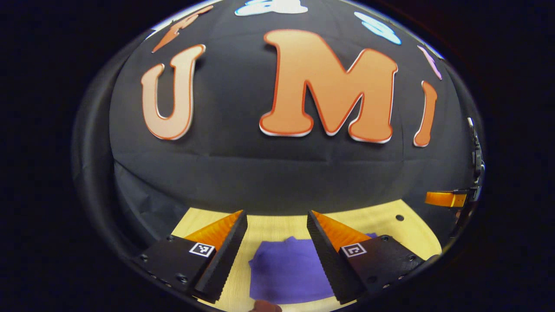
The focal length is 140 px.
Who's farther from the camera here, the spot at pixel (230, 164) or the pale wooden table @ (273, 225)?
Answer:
pale wooden table @ (273, 225)
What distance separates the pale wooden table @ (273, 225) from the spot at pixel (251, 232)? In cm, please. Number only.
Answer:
7.5
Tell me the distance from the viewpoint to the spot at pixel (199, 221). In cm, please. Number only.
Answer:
34.0
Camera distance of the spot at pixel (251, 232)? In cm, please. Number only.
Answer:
36.1
